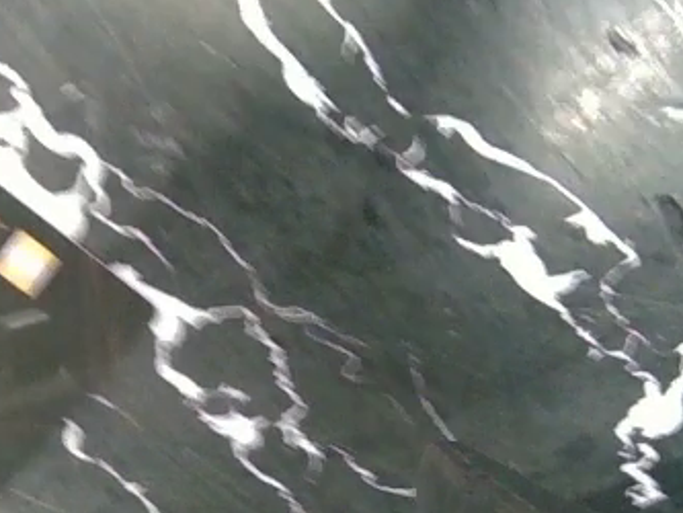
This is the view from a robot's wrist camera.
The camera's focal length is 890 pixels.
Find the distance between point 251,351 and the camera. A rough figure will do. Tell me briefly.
About 7 inches from the camera.
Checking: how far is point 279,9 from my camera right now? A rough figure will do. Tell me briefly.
I'd say 6 inches.
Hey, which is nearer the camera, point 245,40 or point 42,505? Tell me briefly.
The nearer one is point 245,40.
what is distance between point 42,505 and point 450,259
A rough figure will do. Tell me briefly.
Close to 4 inches.
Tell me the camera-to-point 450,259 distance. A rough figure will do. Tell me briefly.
Looks like 7 inches.
